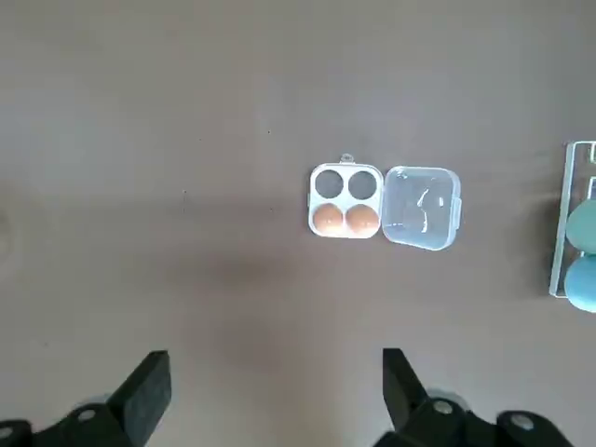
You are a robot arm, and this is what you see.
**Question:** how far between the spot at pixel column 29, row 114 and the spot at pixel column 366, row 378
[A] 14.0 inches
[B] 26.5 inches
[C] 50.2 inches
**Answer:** [B] 26.5 inches

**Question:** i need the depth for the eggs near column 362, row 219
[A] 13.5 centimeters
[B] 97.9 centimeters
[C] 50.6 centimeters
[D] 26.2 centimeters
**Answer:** [C] 50.6 centimeters

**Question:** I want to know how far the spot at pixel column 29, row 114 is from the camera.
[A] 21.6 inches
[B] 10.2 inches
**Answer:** [A] 21.6 inches

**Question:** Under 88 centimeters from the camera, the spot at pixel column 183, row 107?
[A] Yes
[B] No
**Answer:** [A] Yes

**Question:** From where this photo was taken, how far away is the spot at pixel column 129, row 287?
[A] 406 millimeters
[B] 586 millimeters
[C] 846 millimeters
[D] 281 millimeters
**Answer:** [B] 586 millimeters

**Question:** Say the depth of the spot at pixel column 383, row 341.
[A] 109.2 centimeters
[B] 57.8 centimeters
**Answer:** [B] 57.8 centimeters

